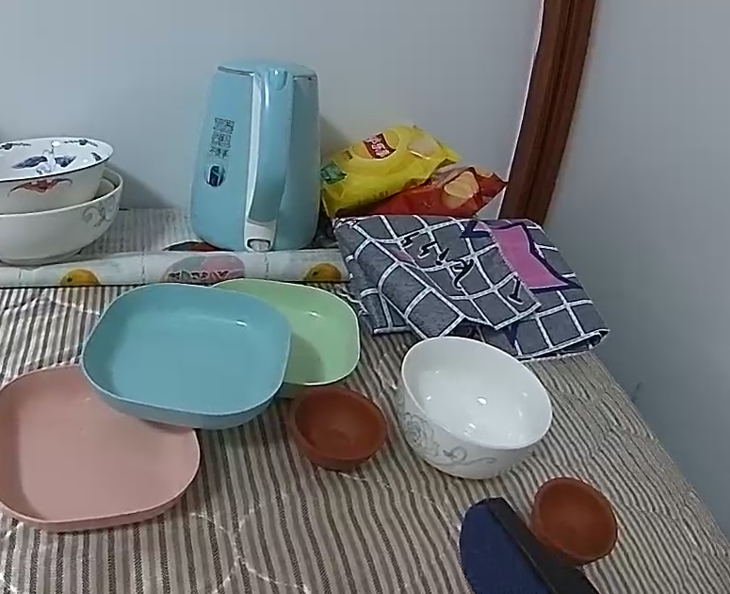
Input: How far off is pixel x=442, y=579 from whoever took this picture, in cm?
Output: I'd say 34.1 centimeters.
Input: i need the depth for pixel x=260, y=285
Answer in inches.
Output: About 21.2 inches.
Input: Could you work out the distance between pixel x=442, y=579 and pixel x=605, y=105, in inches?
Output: My estimate is 25.7 inches.
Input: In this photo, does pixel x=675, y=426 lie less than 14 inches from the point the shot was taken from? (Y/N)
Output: N
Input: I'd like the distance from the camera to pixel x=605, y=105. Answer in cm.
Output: Around 72.8 centimeters.
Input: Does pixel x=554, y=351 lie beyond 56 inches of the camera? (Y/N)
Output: N
